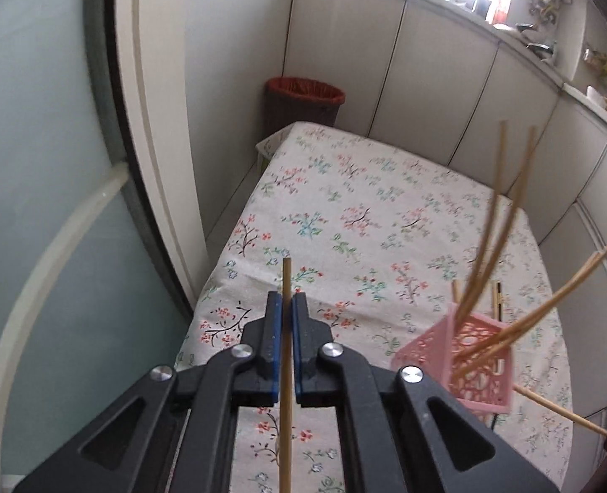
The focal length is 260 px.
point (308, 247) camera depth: 11.8 in
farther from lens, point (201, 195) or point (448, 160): point (448, 160)
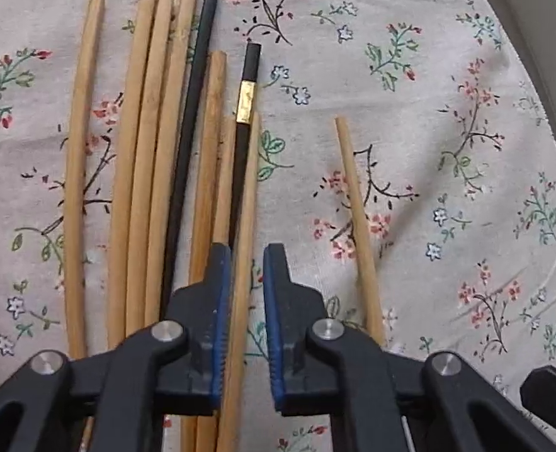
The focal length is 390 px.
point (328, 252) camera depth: 6.6 in
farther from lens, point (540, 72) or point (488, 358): point (540, 72)
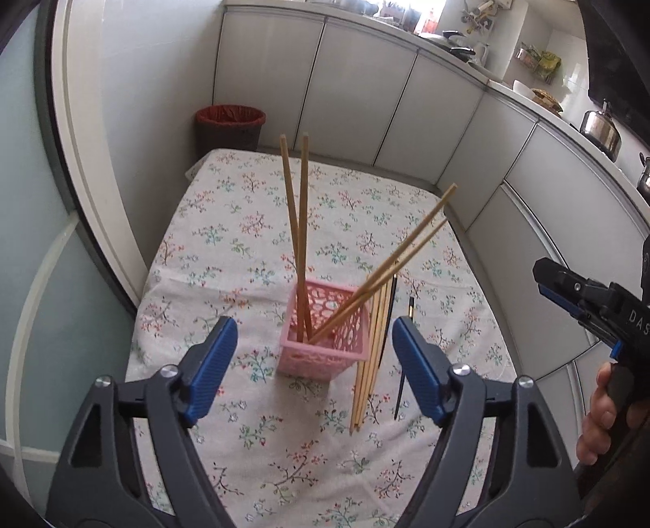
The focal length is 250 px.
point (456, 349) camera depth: 13.1 in
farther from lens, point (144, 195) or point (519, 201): point (519, 201)
